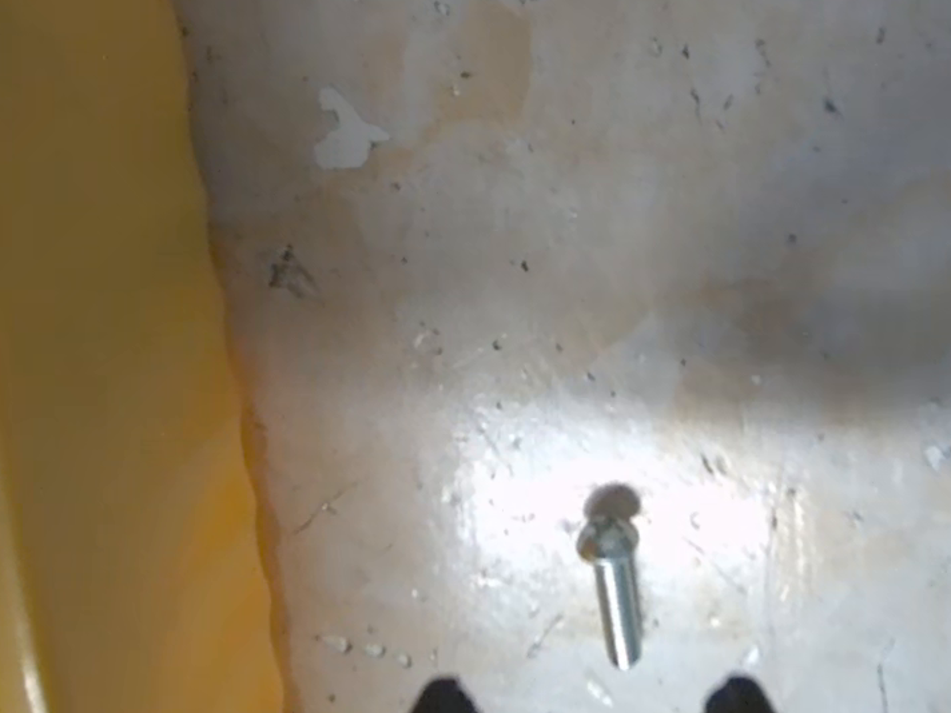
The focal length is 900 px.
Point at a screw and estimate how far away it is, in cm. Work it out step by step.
Location: (609, 540)
Edge pixels: (606, 517), (612, 662)
Size in the image = √((612 − 606)² + (662 − 517)²) = 145 px
Actual size ≈ 2.3 cm
Distance = focal length × actual size ÷ size in the image = 900 × 2.3 ÷ 145 = 14.3 cm
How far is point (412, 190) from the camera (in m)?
0.137
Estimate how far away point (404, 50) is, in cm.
13.4
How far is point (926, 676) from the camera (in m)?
0.141
